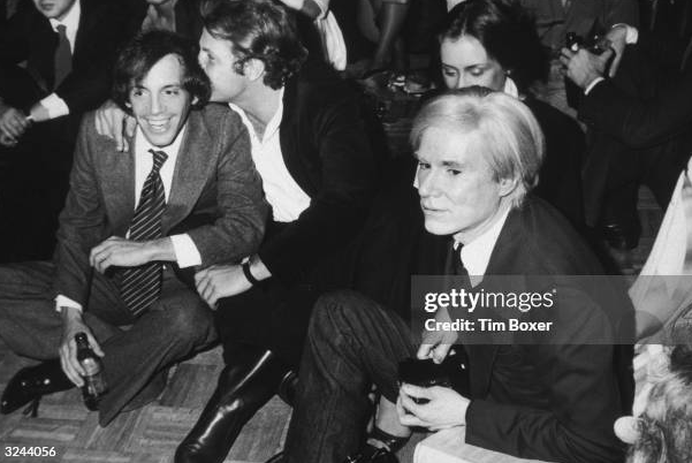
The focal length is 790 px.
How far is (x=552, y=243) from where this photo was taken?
66.1 inches

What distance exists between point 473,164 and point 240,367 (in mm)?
1052

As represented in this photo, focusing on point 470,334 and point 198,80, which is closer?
point 470,334

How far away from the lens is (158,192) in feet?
8.28

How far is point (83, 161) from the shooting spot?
8.17 feet

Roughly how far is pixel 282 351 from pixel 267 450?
0.30 m

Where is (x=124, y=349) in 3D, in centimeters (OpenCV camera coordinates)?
(-68, 36, 244)

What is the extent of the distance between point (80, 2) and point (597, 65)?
2193mm

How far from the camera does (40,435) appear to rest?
8.03ft

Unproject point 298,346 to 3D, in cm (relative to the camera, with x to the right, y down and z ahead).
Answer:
(-14, 34, 238)

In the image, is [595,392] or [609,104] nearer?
[595,392]

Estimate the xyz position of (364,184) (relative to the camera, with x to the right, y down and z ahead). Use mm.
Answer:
(56, -141, 2396)

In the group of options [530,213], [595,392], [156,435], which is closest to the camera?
[595,392]

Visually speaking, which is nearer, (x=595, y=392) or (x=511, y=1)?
(x=595, y=392)

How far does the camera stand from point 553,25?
3.74 meters

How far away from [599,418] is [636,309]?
65 centimetres

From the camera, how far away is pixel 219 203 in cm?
257

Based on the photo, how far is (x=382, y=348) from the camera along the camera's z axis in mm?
1989

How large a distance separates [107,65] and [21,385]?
150 cm

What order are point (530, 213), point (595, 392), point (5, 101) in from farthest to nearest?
1. point (5, 101)
2. point (530, 213)
3. point (595, 392)

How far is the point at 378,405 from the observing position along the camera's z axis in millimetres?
2238

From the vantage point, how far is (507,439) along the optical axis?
1620mm

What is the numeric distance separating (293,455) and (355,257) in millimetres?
724
